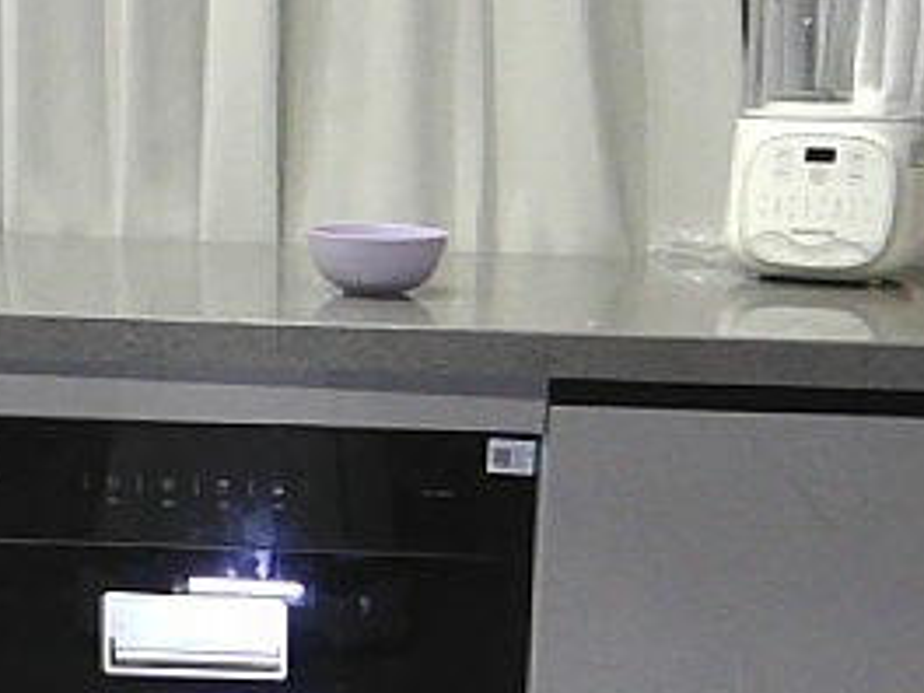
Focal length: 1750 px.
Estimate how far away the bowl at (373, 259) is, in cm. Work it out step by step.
Actual size ≈ 11.3 cm
Edge pixels: (313, 259), (439, 259)
Apparent size = 439 − 313 = 126 px
Distance = focal length × actual size ÷ apparent size = 1750 × 11.3 ÷ 126 = 156.9 cm
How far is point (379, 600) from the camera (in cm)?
151.3
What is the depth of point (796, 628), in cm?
151.0
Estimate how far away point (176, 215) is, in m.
2.05
